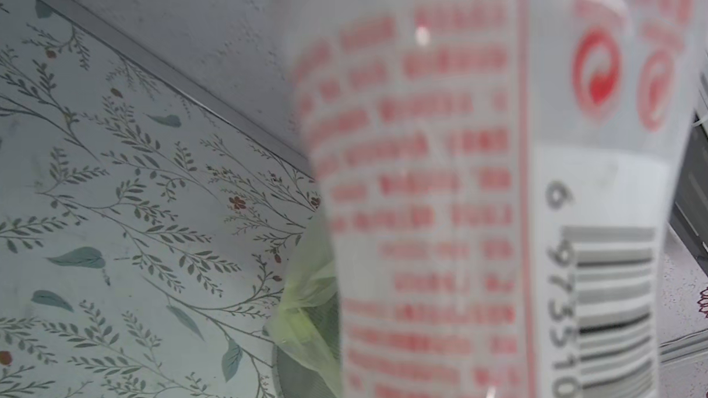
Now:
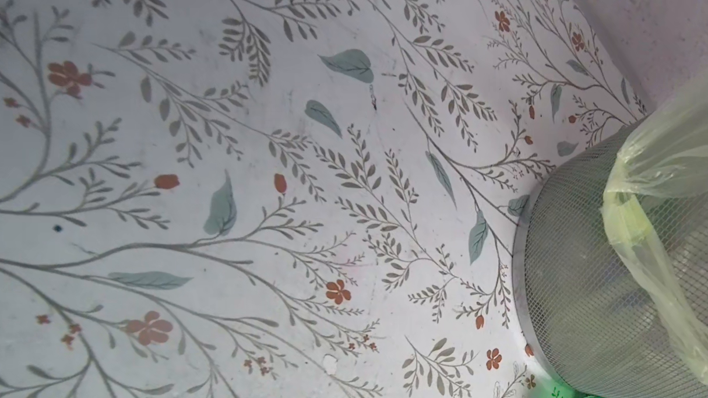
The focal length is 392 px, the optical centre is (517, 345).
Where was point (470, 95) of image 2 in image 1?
[210, 257]
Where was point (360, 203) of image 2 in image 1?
[97, 357]
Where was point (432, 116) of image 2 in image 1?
[170, 280]
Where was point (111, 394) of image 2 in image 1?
out of view
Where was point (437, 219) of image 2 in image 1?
[184, 354]
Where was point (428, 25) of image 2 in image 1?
[161, 218]
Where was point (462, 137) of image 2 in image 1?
[206, 288]
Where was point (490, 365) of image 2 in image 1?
out of view
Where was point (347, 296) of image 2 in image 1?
out of view
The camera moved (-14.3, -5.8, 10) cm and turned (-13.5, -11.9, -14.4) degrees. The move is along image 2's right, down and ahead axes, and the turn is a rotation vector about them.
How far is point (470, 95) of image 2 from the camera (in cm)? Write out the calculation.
Match in image 1: (210, 257)
Lens distortion: small, but non-square pixels can throw off triangulation
Depth by eye ~ 29.5 cm
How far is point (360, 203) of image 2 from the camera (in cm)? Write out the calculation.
Match in image 1: (97, 357)
Lens distortion: small, but non-square pixels can throw off triangulation
Depth by eye ~ 25.0 cm
